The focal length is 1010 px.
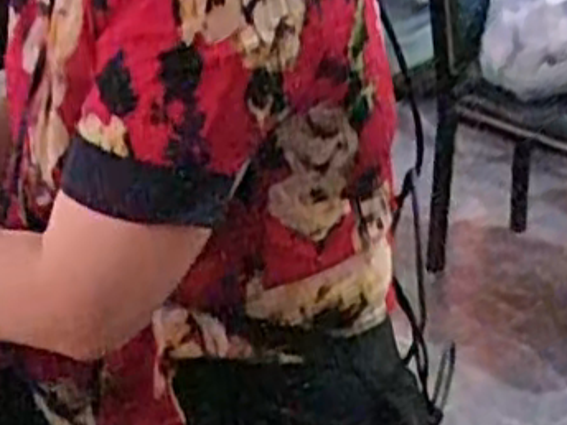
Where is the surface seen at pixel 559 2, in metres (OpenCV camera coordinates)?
(0.489, -0.373, 1.808)

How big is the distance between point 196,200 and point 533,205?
182.4 cm

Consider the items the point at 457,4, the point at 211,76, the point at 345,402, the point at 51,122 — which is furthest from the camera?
the point at 457,4

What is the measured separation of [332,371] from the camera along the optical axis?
80.4cm

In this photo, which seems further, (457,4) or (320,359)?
(457,4)

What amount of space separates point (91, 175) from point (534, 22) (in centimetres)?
137.6

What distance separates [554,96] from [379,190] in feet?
3.631

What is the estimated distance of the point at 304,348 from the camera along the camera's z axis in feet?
2.541

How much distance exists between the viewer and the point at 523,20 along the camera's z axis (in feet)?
6.027

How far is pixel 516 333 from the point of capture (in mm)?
2049

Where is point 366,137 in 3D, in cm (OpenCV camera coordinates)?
(6.0, -5.4, 73.1)

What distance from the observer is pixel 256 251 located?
2.342 ft

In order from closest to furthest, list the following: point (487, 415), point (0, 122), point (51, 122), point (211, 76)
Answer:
1. point (211, 76)
2. point (51, 122)
3. point (0, 122)
4. point (487, 415)

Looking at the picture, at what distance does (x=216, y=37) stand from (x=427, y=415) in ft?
1.498

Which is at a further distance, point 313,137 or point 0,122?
point 0,122

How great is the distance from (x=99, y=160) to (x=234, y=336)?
0.638 ft

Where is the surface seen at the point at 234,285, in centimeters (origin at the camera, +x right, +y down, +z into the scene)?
(-3.5, 5.2, 72.2)

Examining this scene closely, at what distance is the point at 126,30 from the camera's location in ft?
2.042

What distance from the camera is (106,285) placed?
0.653 meters

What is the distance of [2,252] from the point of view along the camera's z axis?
650 millimetres

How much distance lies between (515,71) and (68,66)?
1331 millimetres

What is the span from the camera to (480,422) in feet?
5.461

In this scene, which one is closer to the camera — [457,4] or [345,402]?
[345,402]
